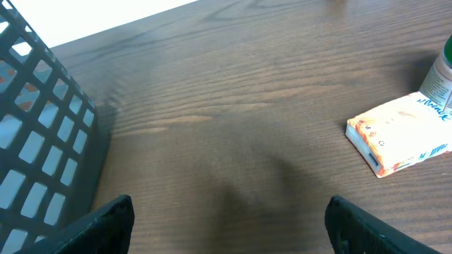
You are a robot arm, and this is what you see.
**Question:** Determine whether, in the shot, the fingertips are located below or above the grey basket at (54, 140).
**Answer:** below

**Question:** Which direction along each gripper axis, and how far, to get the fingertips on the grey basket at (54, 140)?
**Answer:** left: 15.9 cm, then down: 3.0 cm, then forward: 11.2 cm

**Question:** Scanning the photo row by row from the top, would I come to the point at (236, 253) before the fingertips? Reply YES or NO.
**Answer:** NO

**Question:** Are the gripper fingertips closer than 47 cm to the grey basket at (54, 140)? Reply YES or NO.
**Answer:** YES

